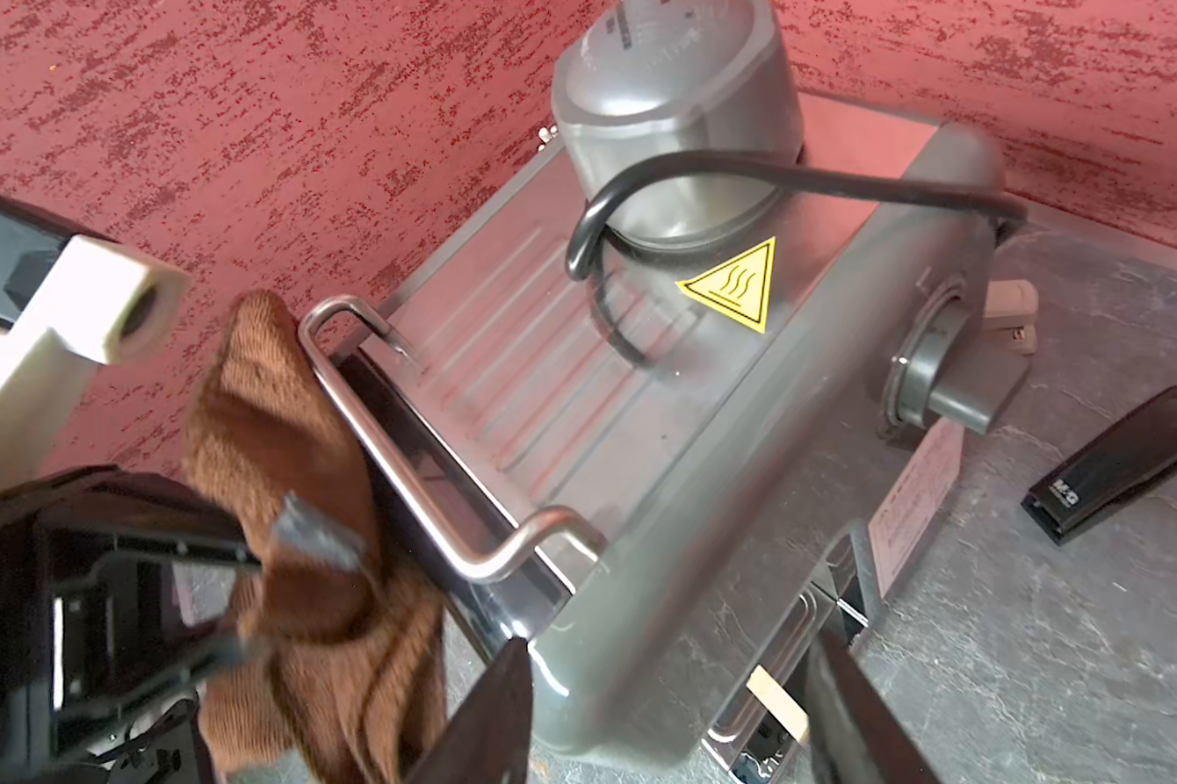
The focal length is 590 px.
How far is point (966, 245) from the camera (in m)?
0.181
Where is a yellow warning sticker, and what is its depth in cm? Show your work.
Position in the image: (732, 288)
Edge pixels: (726, 262), (761, 333)
Apparent size = √((761 − 726)² + (333 − 262)²) = 79 px
Actual size ≈ 2.4 cm
Distance from the camera = focal length × actual size / apparent size = 590 × 2.4 / 79 = 17.9 cm
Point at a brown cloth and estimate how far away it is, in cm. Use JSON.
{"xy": [339, 686], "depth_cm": 19.0}
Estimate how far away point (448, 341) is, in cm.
20.0
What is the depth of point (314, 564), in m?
0.184
